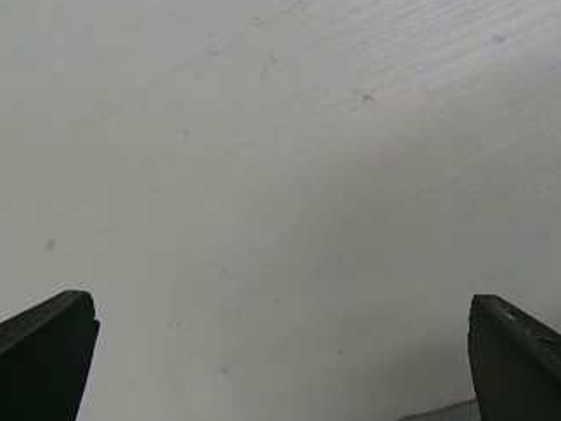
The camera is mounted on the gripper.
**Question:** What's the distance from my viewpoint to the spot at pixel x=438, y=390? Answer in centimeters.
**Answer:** 28.6 cm.

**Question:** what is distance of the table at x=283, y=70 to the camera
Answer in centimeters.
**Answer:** 28.0 cm.

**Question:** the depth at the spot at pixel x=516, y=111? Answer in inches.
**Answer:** 10.0 in.

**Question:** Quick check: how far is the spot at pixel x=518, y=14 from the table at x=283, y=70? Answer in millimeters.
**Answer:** 93 mm.

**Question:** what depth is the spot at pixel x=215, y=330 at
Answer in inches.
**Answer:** 12.4 in.

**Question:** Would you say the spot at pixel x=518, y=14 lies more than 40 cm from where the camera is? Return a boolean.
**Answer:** False

